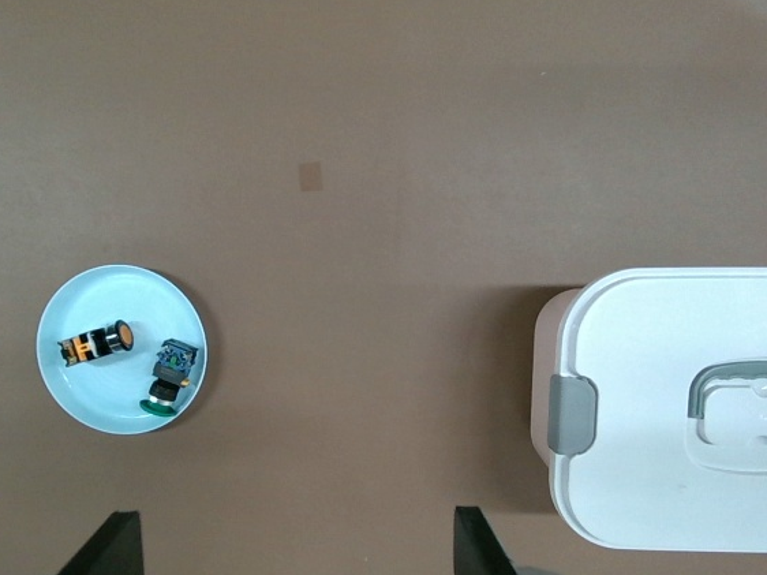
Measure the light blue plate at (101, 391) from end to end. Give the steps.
Actual size ~ 18.5 cm
Opposite edges: (37, 349), (206, 349)
Apparent size = 206 - 37 = 169 px
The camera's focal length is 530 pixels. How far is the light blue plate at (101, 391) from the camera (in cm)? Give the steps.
Distance = focal length * actual size / apparent size = 530 * 18.5 / 169 = 58.0 cm
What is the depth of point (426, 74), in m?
0.552
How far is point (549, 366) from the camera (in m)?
0.464
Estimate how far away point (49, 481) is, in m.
0.606
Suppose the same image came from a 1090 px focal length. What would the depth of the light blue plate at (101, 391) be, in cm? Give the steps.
Distance = focal length * actual size / apparent size = 1090 * 18.5 / 169 = 119.3 cm
